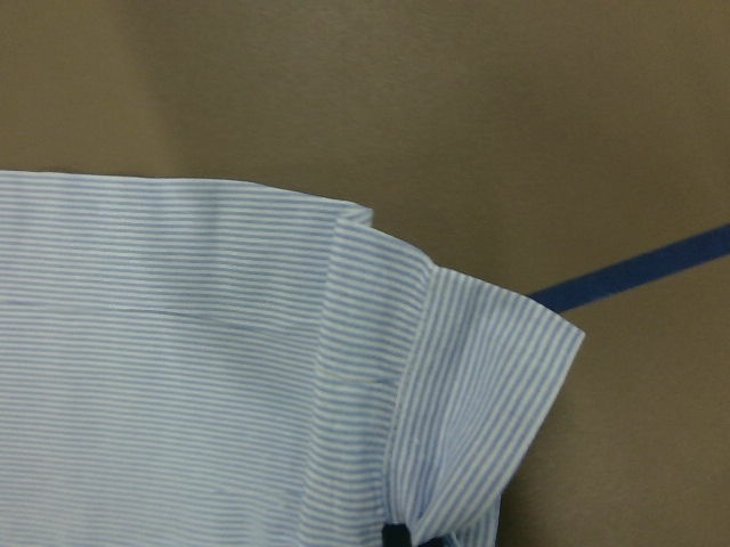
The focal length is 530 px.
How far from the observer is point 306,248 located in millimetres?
190

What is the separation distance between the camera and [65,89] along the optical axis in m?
0.198

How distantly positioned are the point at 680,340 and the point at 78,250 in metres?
0.220

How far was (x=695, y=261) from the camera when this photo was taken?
7.01 inches

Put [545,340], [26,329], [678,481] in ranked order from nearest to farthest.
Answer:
1. [545,340]
2. [678,481]
3. [26,329]

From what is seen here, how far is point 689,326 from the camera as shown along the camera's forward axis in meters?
0.180

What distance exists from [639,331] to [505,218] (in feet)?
0.197

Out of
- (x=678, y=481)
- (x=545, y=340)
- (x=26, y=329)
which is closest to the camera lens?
(x=545, y=340)

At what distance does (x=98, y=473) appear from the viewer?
205 mm

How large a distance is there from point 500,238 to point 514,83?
53 millimetres

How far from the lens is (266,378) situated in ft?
0.644

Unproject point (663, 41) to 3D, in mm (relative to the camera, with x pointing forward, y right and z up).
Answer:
(174, 98, 76)

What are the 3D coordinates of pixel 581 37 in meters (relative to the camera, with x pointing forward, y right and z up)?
(0.177, 0.072, 0.079)

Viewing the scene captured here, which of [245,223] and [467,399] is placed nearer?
[467,399]

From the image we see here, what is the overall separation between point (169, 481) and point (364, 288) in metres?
0.109

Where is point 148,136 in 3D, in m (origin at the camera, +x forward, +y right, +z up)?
(0.196, -0.081, 0.050)

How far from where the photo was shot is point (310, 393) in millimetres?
193

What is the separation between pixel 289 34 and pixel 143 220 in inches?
3.40

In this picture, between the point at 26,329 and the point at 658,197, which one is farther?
the point at 26,329

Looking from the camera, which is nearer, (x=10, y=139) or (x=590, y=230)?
(x=590, y=230)

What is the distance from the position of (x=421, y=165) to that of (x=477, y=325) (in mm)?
59

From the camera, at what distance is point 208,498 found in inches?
7.86

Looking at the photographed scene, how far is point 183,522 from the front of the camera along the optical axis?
7.94 inches
